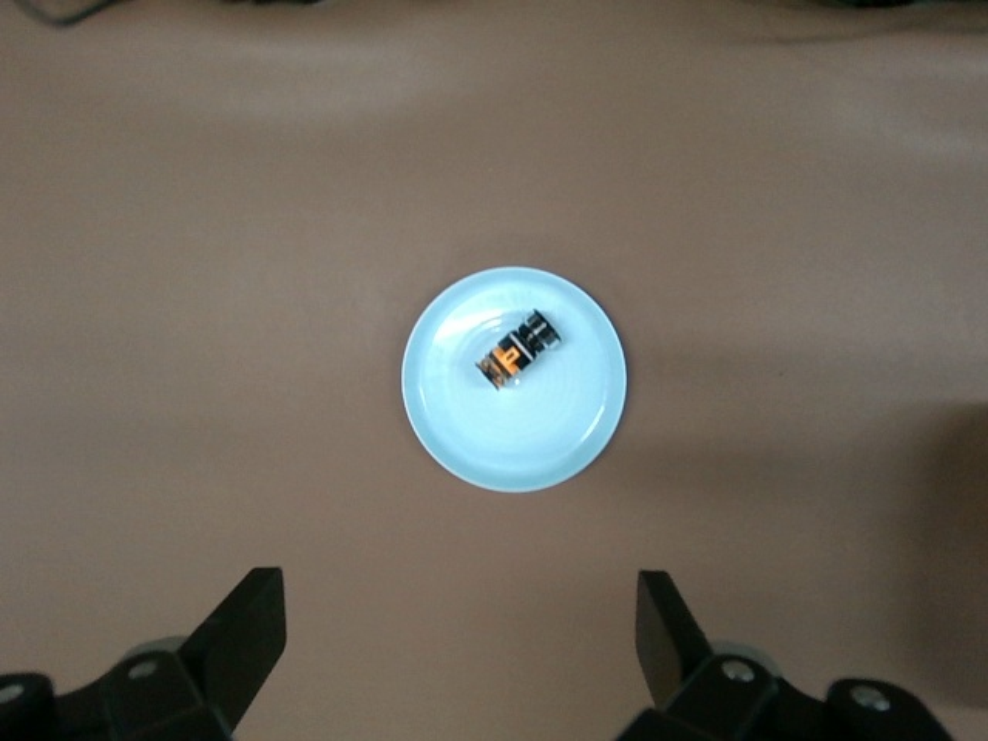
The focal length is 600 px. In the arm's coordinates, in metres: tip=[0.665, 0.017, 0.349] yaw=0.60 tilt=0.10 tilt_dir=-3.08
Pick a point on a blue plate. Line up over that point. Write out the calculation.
Blue plate: pixel (527, 436)
Going straight down, the gripper lands at: (523, 434)
Offset right in the picture ~ 0.002 m
Offset up in the picture ~ -0.002 m
Picture right, in the arm's axes = (cos(yaw), sin(yaw)) = (cos(0.60), sin(0.60)) = (0.825, 0.565)
Picture up, in the arm's axes = (-sin(yaw), cos(yaw)) = (-0.565, 0.825)
Move = offset right * picture right + offset up * picture up = 0.002 * (0.825, 0.565) + (-0.002) * (-0.565, 0.825) = (0.003, -0.001) m
Goal = tip + move = (0.665, 0.017) + (0.003, -0.001) = (0.668, 0.016) m
Length of the move = sqrt(0.003**2 + (-0.001)**2) = 0.003 m
Lined up before moving (within 0.02 m)? 0.003 < 0.02, so yes
